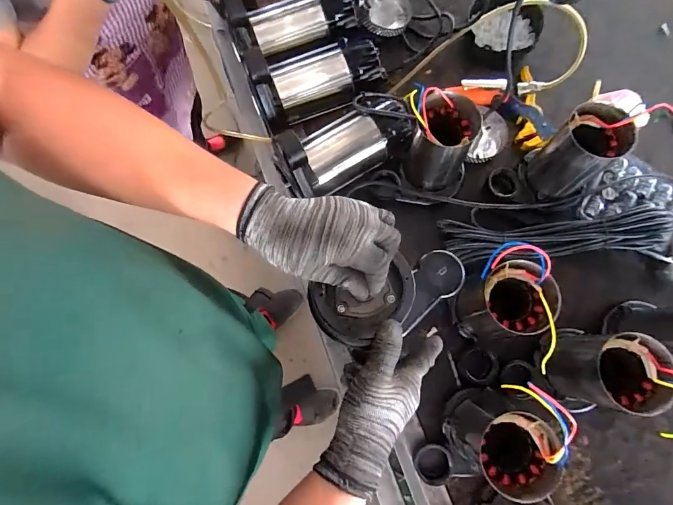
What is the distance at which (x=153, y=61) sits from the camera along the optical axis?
2.564 ft

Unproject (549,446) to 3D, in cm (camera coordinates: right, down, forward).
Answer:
(24.9, 22.5, 42.9)

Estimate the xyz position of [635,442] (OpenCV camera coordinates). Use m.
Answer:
(0.463, 0.294, 0.568)

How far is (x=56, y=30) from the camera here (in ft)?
1.658

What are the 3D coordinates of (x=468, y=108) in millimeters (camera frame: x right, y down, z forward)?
(193, -210, 535)

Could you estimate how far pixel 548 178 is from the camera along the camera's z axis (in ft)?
1.984

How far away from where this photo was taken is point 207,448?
0.309m

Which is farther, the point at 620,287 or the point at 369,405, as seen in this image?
the point at 620,287

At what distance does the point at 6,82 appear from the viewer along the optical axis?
297mm

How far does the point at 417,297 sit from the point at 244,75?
2.165 ft

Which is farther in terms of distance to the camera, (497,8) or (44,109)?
(497,8)

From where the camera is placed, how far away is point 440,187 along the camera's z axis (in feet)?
2.075

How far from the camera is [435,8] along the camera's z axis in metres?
0.750

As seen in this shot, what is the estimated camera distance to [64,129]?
1.015 ft

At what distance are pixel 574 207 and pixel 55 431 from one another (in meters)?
0.723

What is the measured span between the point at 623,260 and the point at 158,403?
74.6 cm

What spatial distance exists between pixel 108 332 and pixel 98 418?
50mm

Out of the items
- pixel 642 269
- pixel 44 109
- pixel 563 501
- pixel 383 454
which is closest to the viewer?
pixel 44 109

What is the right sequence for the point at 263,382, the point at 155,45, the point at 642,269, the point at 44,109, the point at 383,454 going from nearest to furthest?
the point at 44,109, the point at 383,454, the point at 263,382, the point at 642,269, the point at 155,45

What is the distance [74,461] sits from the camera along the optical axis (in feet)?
0.675

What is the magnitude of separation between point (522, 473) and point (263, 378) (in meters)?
0.332

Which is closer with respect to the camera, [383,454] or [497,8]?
[383,454]

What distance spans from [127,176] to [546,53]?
2.623 ft
